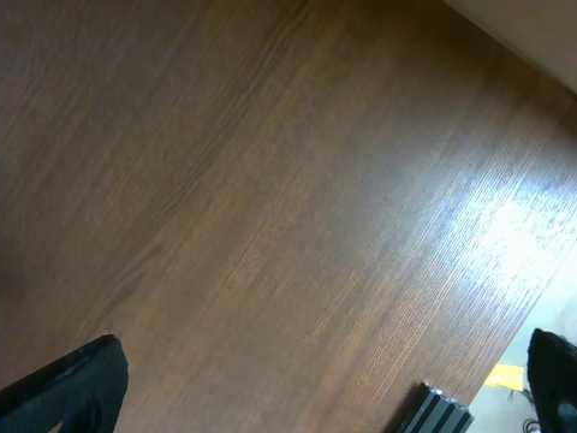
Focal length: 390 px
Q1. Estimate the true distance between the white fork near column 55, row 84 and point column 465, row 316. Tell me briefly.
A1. I can't see the white fork here.

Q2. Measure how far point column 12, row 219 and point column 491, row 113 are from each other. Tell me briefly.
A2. The distance separating point column 12, row 219 and point column 491, row 113 is roughly 51.4 centimeters.

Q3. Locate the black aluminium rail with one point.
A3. column 435, row 408

